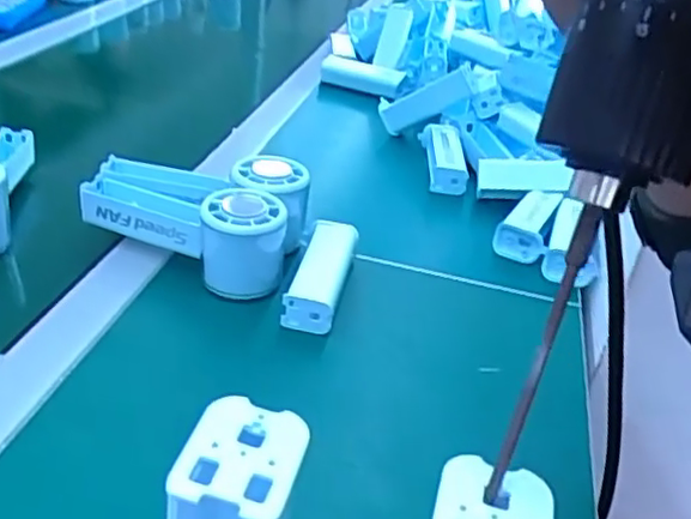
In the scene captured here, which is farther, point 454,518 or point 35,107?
point 35,107

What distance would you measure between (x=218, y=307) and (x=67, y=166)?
4.555 feet

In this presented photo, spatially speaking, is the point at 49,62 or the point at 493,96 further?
the point at 49,62

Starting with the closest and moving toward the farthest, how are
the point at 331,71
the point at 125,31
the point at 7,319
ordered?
the point at 7,319 → the point at 331,71 → the point at 125,31

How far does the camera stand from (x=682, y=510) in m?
0.57

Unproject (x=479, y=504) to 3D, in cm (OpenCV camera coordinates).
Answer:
(3.0, 5.5, 16.7)

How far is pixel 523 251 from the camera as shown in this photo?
600 millimetres

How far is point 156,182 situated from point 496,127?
37.7cm

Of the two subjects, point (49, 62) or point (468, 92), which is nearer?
point (468, 92)

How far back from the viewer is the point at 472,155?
76.7cm

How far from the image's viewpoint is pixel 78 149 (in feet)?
5.63

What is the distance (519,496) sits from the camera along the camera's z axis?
6.63 inches

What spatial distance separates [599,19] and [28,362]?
0.40 metres

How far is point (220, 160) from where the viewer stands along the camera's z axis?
2.722 feet

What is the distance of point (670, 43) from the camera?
0.14 m

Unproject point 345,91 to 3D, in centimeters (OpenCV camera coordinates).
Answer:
(0.0, -21.3, 94.1)

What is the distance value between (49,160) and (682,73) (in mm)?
1735

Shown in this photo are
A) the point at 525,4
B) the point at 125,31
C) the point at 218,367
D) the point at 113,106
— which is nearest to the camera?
the point at 218,367

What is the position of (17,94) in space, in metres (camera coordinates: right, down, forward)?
(-0.669, -0.337, 1.512)

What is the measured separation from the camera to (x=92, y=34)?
122.1 cm

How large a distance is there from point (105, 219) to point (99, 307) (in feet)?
0.25

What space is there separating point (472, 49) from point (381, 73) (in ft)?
0.38

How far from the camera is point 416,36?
1052mm
